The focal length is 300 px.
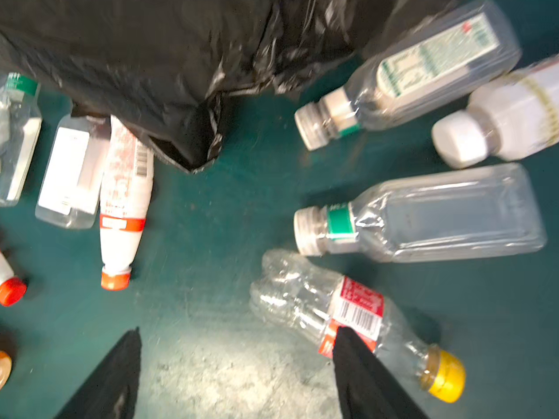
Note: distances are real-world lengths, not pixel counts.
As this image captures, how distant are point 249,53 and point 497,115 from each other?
18.5cm

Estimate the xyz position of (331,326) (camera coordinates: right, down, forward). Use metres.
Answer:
(0.036, 0.079, 0.242)

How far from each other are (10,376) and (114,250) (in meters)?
0.24

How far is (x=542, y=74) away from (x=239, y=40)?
21.4cm

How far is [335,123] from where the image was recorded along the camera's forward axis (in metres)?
0.28

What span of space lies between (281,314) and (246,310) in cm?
7.1

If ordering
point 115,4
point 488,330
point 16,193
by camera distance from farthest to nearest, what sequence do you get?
point 16,193 > point 488,330 > point 115,4

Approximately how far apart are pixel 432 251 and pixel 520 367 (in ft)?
0.39

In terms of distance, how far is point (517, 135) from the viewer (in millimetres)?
240

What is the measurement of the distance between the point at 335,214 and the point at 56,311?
36.0cm

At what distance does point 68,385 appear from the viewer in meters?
0.34

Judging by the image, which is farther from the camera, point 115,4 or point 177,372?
point 177,372

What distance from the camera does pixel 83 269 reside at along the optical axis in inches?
13.73

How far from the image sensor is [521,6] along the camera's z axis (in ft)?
0.96

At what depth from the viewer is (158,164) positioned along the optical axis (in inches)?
13.46

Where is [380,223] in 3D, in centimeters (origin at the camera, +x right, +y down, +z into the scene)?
(7.5, 0.8, 25.1)

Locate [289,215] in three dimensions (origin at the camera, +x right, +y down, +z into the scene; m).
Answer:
(0.007, 0.004, 0.315)

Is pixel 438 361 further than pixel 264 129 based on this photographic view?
No

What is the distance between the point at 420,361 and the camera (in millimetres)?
251

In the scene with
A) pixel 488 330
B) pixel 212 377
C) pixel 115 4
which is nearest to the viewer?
pixel 115 4

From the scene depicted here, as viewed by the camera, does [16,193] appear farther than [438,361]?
Yes

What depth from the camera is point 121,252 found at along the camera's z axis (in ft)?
1.00

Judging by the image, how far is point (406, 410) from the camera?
7.2 centimetres
